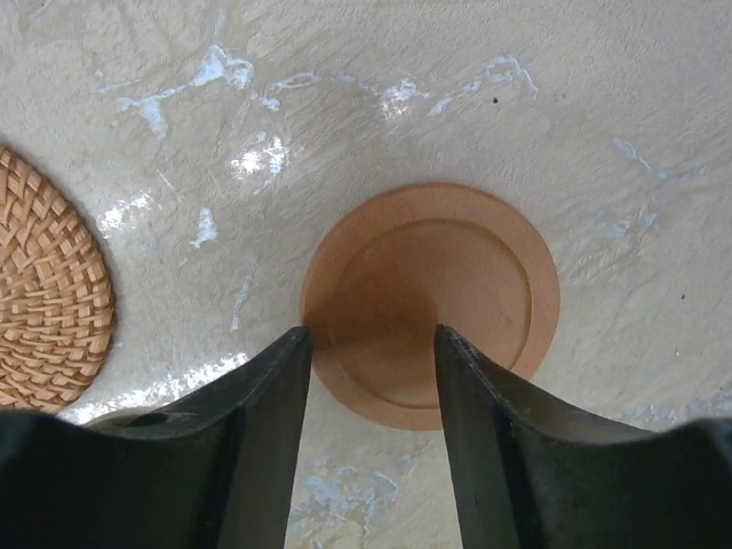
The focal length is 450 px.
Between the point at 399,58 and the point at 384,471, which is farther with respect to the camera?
the point at 384,471

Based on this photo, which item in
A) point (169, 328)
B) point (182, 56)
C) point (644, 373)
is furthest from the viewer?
point (644, 373)

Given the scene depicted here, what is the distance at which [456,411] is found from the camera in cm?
10.8

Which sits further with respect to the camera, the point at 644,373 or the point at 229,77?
the point at 644,373

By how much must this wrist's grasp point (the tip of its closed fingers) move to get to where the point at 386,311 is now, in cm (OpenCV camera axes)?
(0.5, -0.7, 0.7)

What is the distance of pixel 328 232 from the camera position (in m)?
0.149

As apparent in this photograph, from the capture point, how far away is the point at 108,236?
0.469 ft

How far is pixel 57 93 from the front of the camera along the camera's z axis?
130mm

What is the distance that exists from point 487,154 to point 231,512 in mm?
124

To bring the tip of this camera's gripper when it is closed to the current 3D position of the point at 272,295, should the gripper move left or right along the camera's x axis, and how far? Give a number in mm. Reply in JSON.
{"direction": "left", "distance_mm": 34}

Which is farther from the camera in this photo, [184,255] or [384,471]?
[384,471]

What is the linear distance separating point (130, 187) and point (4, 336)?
0.221ft

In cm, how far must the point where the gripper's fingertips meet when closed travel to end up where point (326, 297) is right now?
2.0

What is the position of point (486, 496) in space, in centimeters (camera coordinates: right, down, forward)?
(2.0, 3.9, 8.1)

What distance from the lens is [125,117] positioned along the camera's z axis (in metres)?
0.133

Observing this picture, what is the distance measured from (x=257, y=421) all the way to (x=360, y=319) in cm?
7.5

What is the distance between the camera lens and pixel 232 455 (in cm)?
7.1

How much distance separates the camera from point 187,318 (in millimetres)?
154

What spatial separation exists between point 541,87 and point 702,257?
0.089m

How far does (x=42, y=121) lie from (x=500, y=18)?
0.140m

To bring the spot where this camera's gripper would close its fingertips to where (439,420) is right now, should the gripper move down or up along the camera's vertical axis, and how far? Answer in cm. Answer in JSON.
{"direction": "down", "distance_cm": 3.6}

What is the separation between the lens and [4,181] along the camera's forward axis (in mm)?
132

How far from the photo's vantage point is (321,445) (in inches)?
6.88

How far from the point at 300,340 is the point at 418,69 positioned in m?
0.089

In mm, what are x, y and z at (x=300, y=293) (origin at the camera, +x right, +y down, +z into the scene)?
(-26, 4, 155)

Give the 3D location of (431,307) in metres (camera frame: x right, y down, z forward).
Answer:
(0.020, 0.009, 0.157)

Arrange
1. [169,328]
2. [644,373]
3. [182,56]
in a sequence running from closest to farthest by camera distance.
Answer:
[182,56] → [169,328] → [644,373]
